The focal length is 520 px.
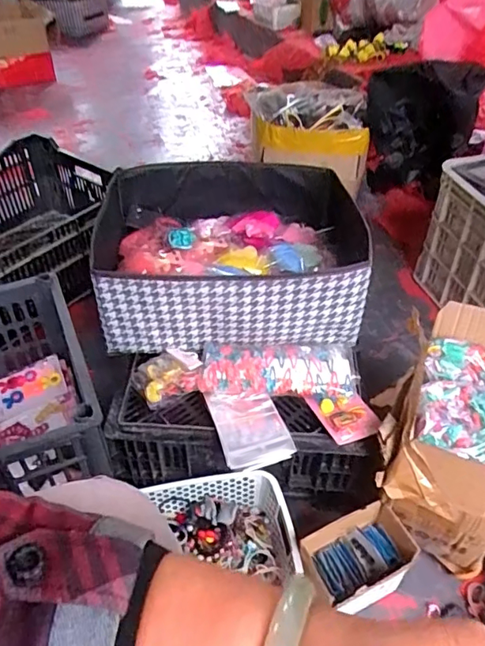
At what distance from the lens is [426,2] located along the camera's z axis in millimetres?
2077

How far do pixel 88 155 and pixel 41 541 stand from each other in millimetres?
2171

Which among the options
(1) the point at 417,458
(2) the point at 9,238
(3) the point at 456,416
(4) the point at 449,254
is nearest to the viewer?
(1) the point at 417,458

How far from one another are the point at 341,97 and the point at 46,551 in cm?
136.3

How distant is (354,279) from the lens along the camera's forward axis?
0.736m

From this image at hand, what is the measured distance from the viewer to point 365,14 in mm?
1974

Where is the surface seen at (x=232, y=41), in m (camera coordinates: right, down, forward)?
(-0.050, -1.428, 2.612)

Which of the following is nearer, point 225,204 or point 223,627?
point 223,627

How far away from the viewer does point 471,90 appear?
4.145 ft

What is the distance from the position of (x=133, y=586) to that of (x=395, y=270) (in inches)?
49.63

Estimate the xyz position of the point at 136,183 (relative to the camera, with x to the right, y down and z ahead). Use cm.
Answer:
(-19.4, -25.5, 94.0)

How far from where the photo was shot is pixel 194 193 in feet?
3.229

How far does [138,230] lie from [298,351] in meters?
0.368

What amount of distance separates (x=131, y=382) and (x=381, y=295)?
2.512ft

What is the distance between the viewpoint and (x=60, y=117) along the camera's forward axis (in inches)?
85.21

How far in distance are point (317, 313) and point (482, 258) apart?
1.605ft

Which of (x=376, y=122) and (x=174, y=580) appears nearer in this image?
(x=174, y=580)

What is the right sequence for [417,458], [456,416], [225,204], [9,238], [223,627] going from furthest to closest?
[9,238] > [225,204] > [456,416] > [417,458] > [223,627]

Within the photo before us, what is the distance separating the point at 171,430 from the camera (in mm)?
750

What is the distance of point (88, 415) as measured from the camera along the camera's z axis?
64.8cm

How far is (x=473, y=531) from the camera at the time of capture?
0.676 metres

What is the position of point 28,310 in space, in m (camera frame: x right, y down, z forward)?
(-0.375, -0.021, 0.903)

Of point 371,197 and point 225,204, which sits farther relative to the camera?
point 371,197
